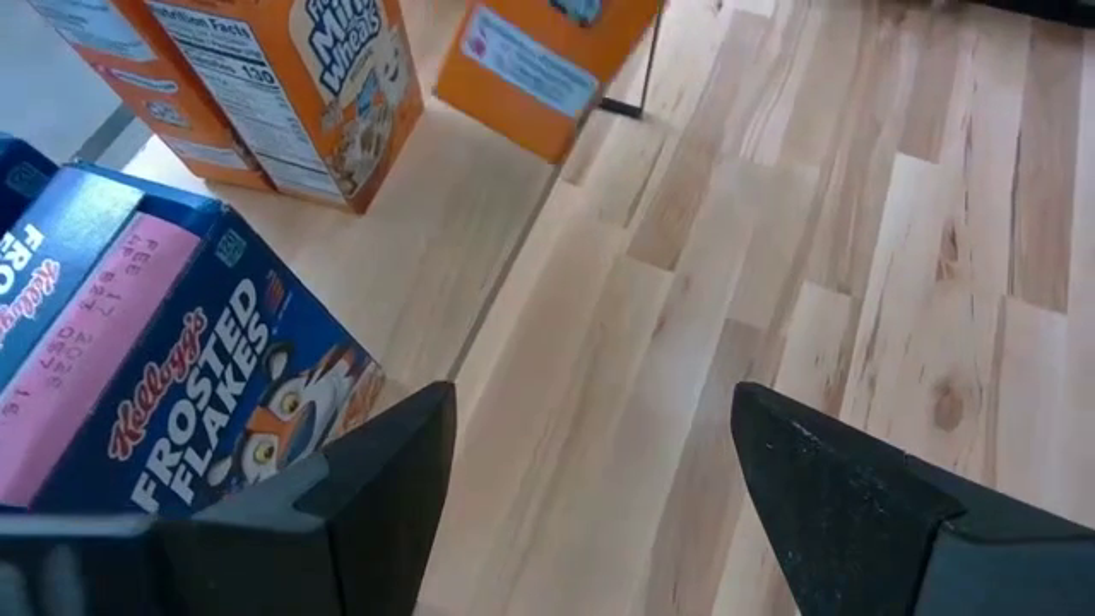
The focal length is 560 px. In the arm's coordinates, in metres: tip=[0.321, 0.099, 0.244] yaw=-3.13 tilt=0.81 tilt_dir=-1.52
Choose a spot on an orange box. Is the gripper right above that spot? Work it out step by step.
Orange box: at (112, 31)
Where the gripper would land: (588, 531)
Gap right in the picture ≈ -0.154 m
Gap up in the picture ≈ 0.130 m
Picture right, in the arm's axes = (cos(yaw), sin(yaw)) = (cos(-3.13), sin(-3.13)) = (-1.000, -0.012)
Picture up, in the arm's axes = (-sin(yaw), cos(yaw)) = (0.012, -1.000)
Move = gap right × picture right + gap up × picture up = -0.154 × (-1.000, -0.012) + 0.130 × (0.012, -1.000) = (0.156, -0.128) m
New position = tip + move = (0.321, 0.099) + (0.156, -0.128) = (0.477, -0.029) m
Distance to move = √(0.156² + (-0.128)²) = 0.202 m
Lined up (within 0.02 m)? 0.202 ≥ 0.02, so no
